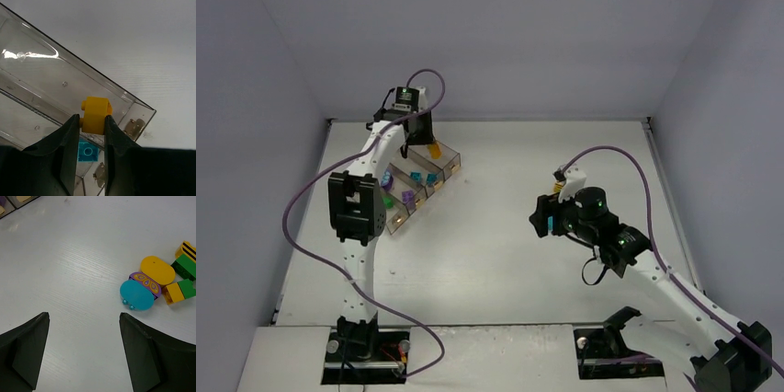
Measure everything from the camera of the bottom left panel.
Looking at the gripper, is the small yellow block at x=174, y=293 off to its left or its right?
right
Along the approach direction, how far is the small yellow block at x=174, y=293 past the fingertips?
9.4 centimeters
